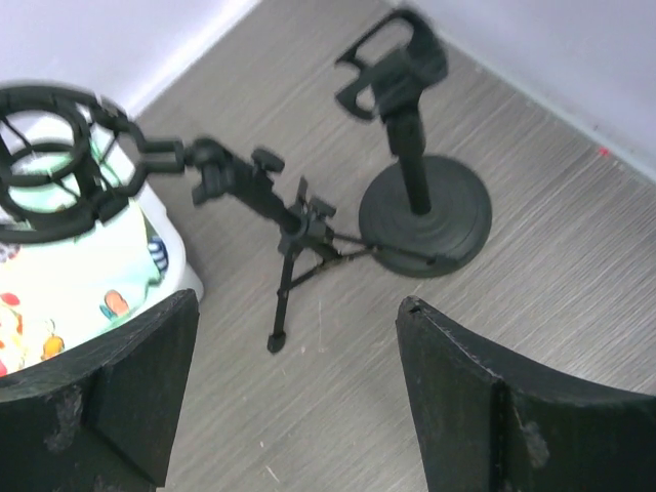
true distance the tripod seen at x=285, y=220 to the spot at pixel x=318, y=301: 12.6 centimetres
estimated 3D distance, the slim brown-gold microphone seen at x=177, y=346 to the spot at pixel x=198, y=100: Not in view
